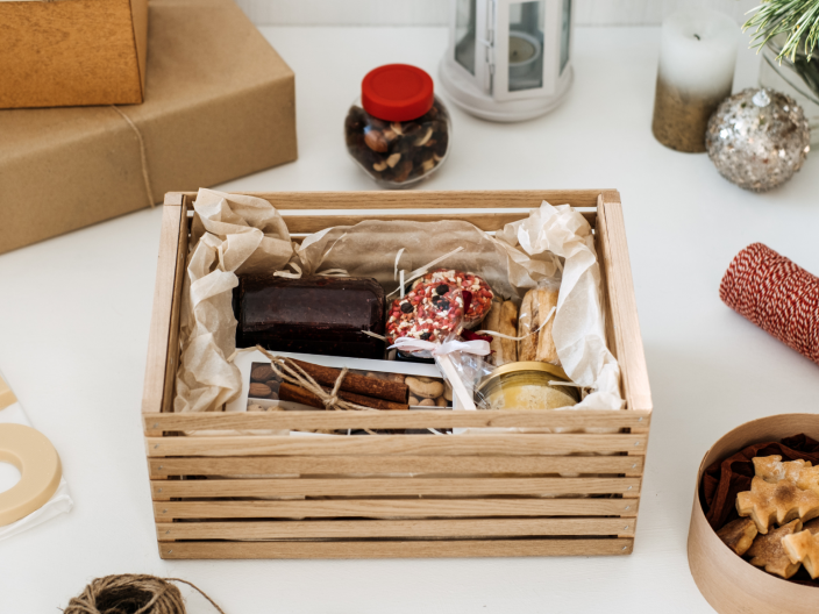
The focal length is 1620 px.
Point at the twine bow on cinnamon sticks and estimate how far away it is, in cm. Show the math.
Position in the image: (337, 380)
Edges: (256, 349), (406, 404)
Apparent span = √((406 − 256)² + (404 − 349)²) = 160 px
Actual span ≈ 10.0 cm
Distance from the camera = focal length × actual span ÷ apparent span = 1620 × 10.0 ÷ 160 = 101.2 cm
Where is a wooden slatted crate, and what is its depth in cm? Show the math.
Position in the image: (398, 466)
Edges: (147, 449), (649, 414)
Apparent span = √((649 − 147)² + (449 − 414)²) = 503 px
Actual span ≈ 29.8 cm
Distance from the camera = focal length × actual span ÷ apparent span = 1620 × 29.8 ÷ 503 = 96.0 cm
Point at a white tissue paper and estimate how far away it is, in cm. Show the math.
Position in the image: (380, 262)
Edges: (185, 283), (600, 283)
Apparent span = 600 − 185 = 415 px
Actual span ≈ 26.5 cm
Distance from the camera = focal length × actual span ÷ apparent span = 1620 × 26.5 ÷ 415 = 103.4 cm
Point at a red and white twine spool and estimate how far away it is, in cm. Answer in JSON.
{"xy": [800, 309], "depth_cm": 108.6}
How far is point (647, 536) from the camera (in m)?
1.009
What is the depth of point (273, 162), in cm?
126.9
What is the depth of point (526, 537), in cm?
98.6
